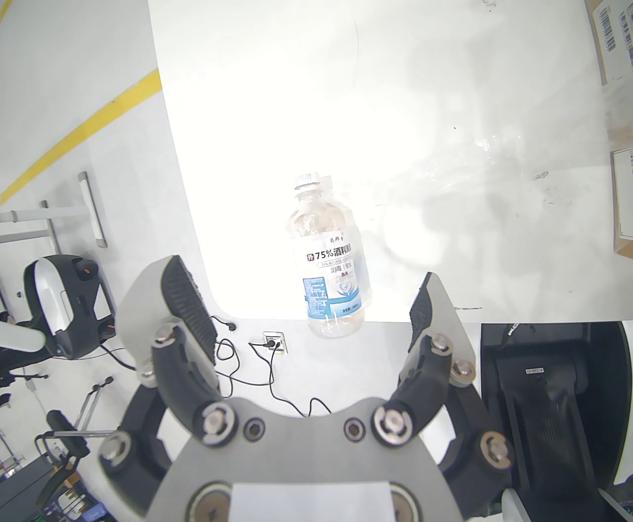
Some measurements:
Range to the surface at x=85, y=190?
That's 56.0 inches.
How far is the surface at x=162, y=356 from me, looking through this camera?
Roughly 3.0 inches.
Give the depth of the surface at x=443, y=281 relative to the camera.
Roughly 10.2 inches.
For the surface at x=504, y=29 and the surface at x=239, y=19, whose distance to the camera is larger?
Probably the surface at x=239, y=19.
